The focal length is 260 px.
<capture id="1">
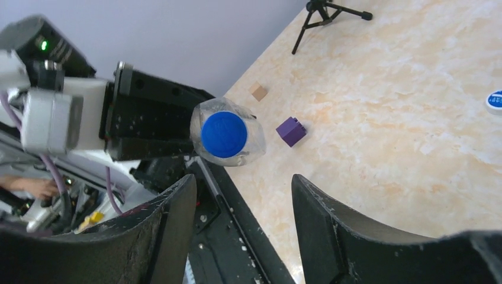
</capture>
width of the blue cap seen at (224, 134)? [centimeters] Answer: 2.9
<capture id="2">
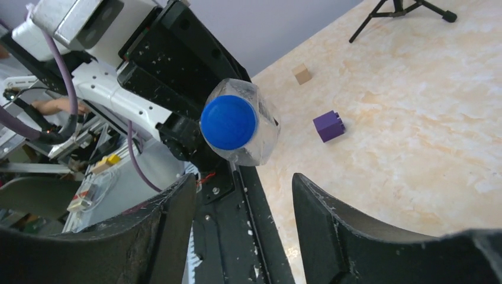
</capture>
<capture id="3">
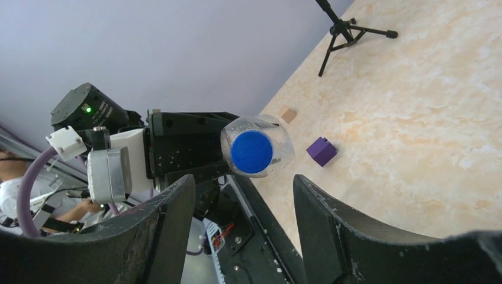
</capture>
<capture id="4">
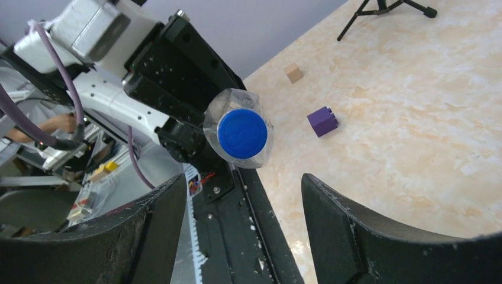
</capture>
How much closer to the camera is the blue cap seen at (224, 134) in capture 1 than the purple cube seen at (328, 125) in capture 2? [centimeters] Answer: 25.7
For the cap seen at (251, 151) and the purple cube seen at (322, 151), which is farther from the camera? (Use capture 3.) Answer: purple cube
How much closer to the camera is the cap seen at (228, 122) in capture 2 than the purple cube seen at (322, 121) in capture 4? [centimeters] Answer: 30.3
